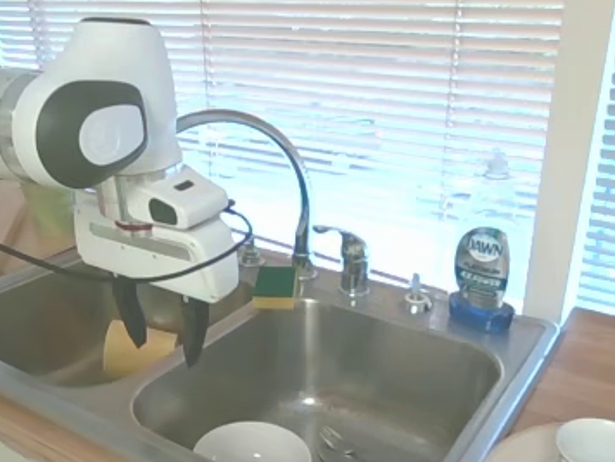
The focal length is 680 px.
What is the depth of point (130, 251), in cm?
69.2
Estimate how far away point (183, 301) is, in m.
0.686
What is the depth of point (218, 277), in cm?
64.0
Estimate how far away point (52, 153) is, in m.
0.518
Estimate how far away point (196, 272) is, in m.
0.645
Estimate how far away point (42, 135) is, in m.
0.513
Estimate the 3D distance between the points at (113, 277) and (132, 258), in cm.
5.8
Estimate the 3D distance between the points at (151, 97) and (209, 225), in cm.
12.5
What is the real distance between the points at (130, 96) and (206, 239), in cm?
14.3
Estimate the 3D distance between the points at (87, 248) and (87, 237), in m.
0.013
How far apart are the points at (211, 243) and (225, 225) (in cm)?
2.7
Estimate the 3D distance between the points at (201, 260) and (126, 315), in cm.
17.1
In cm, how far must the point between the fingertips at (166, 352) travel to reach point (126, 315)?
6.0
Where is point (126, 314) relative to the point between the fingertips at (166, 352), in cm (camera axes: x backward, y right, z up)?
0.4, -4.3, 4.3
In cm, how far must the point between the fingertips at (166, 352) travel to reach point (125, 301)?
7.2
